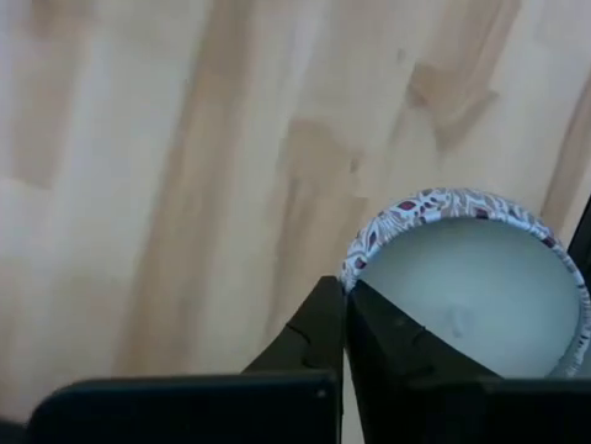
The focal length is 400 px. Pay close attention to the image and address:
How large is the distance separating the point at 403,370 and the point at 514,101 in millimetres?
150

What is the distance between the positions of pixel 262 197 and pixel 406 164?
0.063m

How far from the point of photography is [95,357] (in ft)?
0.604

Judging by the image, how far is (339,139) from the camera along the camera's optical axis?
16.8 cm

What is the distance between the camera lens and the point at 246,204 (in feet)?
0.567

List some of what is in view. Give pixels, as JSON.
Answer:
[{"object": "candle tin", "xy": [468, 278]}]

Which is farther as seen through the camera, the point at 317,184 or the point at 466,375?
the point at 317,184

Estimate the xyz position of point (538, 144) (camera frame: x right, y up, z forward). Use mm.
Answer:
(106, 34, 168)

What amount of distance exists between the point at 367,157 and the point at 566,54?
9.4 cm

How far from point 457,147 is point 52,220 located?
0.581 feet

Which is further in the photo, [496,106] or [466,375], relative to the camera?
[496,106]

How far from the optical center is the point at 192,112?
0.167m

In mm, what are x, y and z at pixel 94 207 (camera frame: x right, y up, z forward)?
(-86, 6, 173)

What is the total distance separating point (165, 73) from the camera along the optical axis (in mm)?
165

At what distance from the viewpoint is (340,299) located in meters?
0.090

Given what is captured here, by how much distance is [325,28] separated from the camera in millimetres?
162

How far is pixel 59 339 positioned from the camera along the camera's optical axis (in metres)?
0.183

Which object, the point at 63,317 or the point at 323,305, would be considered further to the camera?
the point at 63,317
